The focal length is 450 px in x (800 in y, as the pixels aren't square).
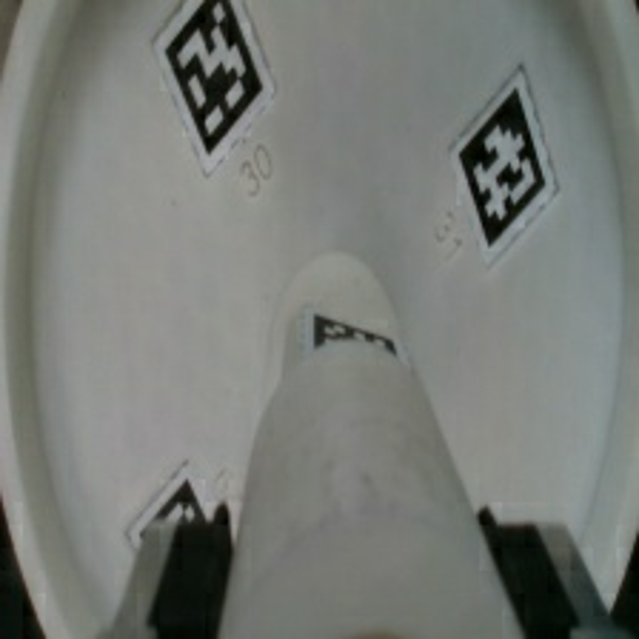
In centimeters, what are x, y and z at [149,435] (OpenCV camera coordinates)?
(-5.9, 2.3, 15.2)

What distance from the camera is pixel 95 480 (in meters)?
0.15

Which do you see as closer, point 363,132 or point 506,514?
point 363,132

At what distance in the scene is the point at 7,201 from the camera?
0.419 ft

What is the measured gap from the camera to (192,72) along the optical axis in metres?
0.14

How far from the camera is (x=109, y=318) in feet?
0.48

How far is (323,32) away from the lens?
5.35 inches

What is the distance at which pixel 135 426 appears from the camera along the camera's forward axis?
151 millimetres

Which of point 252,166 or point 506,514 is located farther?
point 506,514

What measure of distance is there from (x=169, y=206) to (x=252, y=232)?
0.03 meters

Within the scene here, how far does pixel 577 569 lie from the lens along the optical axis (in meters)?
0.08

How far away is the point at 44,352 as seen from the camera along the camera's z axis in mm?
146

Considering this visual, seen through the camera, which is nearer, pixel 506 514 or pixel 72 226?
pixel 72 226

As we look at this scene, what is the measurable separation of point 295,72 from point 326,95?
10 millimetres

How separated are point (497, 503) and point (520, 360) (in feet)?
0.10

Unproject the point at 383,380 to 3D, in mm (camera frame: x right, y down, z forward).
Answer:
(11, 7, 79)

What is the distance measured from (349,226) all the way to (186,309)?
5.5 cm

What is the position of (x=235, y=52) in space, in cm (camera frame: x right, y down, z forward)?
(-2.7, -4.4, 13.6)

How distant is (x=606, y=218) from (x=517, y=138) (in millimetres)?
34

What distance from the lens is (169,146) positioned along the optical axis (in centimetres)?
13.9

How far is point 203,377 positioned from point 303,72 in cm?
6.4
